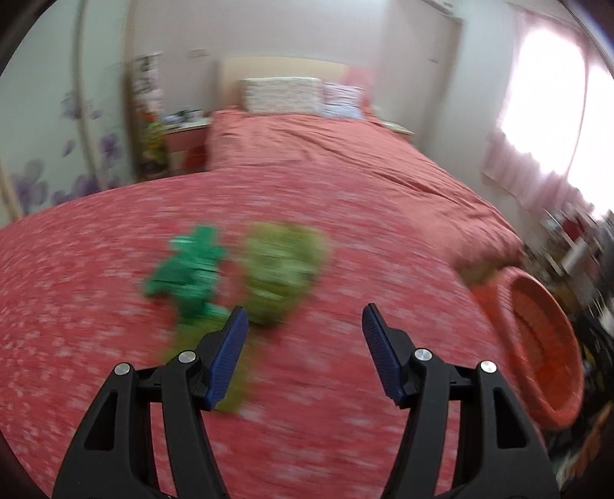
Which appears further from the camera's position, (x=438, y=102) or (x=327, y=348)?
(x=438, y=102)

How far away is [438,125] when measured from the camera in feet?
8.175

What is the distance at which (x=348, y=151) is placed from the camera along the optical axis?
1.299 m

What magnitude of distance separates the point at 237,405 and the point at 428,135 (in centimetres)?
354.8

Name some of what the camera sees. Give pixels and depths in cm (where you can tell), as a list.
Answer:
- crumpled green wrapper (188, 269): 19.2 cm
- olive-green wrapper (282, 265): 22.0 cm
- red flowered tablecloth (96, 307)
- orange basket (545, 346)

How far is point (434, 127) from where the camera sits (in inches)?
100.81

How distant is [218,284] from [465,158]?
3089mm

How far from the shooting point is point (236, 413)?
13.2cm

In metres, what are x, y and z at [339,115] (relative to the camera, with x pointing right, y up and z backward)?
(0.300, 1.248, -1.916)

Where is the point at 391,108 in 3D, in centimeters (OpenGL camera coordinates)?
(102.2, 171.0, -234.2)

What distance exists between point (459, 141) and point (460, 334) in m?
3.057

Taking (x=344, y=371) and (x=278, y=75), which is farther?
(x=278, y=75)

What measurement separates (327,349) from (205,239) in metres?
0.158

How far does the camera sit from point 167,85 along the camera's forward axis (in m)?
1.494

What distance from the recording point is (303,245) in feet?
0.792

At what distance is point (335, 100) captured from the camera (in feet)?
6.252

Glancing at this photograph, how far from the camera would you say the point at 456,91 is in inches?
80.00

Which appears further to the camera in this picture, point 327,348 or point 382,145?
point 382,145
